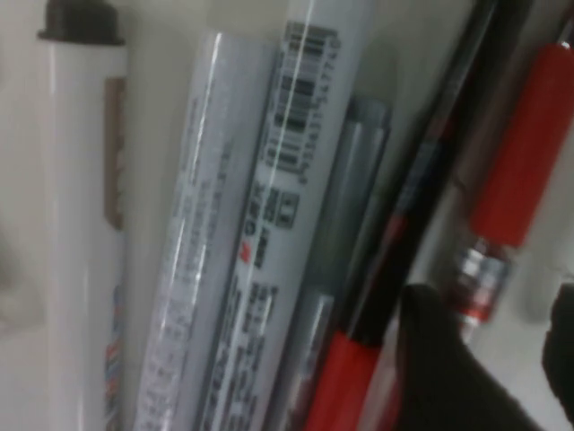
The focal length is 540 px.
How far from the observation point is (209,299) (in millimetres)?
122

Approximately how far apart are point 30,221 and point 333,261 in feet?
0.245

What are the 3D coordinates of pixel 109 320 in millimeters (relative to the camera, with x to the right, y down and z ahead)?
(-40, 23, 128)

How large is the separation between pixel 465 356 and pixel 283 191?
4.7 cm

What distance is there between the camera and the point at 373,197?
0.126 metres

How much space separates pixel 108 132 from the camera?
4.47 inches

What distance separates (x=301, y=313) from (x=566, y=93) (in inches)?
2.81

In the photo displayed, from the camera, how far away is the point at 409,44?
11.8cm

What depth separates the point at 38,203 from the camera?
132mm

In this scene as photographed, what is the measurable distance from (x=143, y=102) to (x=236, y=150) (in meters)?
0.027

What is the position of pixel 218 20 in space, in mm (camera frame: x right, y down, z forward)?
(-13, -44, 119)

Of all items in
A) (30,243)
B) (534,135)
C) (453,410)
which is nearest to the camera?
(453,410)

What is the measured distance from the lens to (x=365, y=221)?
123 millimetres

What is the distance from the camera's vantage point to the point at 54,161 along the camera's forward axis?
0.111 meters

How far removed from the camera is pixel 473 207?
0.405ft

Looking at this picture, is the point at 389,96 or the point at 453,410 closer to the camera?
the point at 453,410

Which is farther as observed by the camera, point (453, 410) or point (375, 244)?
point (375, 244)

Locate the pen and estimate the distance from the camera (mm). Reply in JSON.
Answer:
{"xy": [395, 242], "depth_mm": 120}
